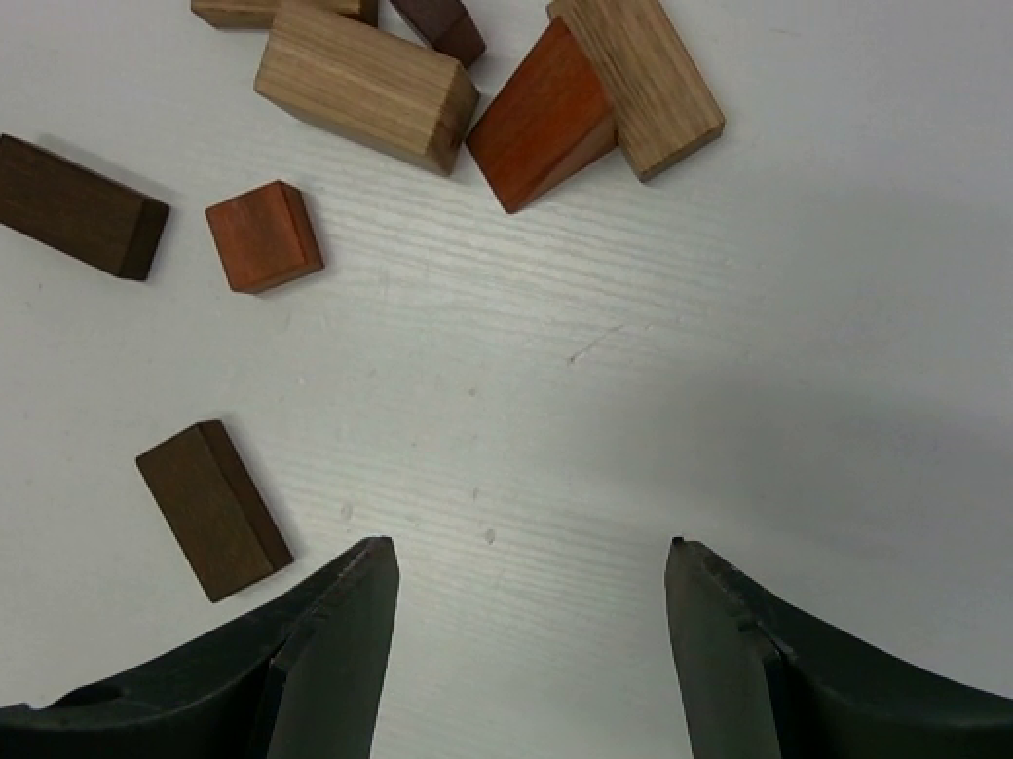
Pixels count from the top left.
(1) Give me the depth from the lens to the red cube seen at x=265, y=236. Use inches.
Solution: 9.9 inches.
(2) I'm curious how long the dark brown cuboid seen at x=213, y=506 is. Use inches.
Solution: 2.3 inches.
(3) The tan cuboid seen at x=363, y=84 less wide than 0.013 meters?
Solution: No.
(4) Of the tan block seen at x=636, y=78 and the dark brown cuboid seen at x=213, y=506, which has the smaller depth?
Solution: The tan block.
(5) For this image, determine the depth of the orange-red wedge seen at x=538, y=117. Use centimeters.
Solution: 22.6 centimeters.
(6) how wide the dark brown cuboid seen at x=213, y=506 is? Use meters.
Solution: 0.034 meters.
